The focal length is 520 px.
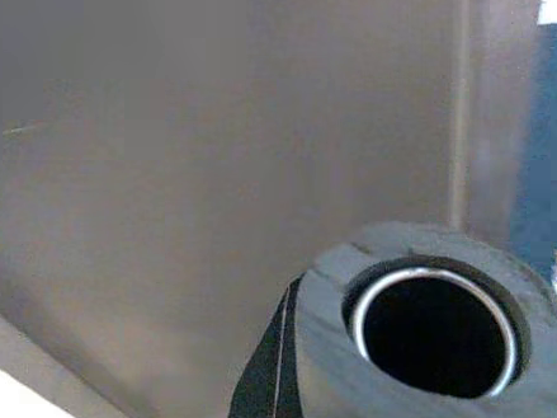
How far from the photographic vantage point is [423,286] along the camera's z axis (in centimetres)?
6.4

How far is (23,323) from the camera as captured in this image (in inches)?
21.31

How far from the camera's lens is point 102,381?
2.152 feet

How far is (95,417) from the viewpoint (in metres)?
0.682

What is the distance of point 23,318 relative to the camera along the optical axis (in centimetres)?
53.5

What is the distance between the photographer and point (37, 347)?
0.582m

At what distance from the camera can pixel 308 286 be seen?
64mm

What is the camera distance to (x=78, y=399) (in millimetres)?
651
